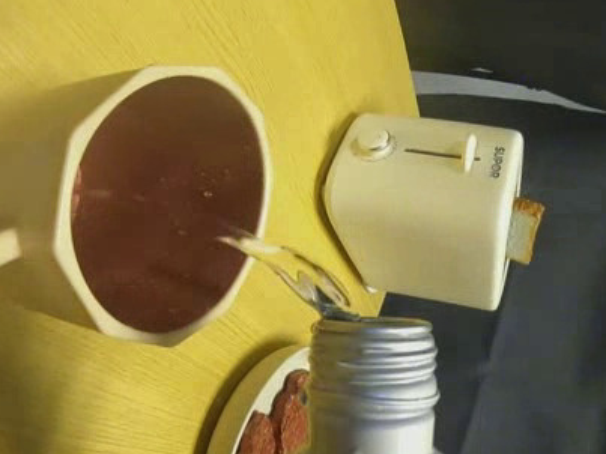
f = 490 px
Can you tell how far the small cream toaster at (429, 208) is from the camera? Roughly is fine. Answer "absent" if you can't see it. 39cm.
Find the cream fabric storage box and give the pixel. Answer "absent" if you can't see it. absent
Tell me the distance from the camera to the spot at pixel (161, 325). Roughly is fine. 13cm.
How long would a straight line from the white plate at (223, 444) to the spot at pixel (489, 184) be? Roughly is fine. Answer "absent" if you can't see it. 30cm.
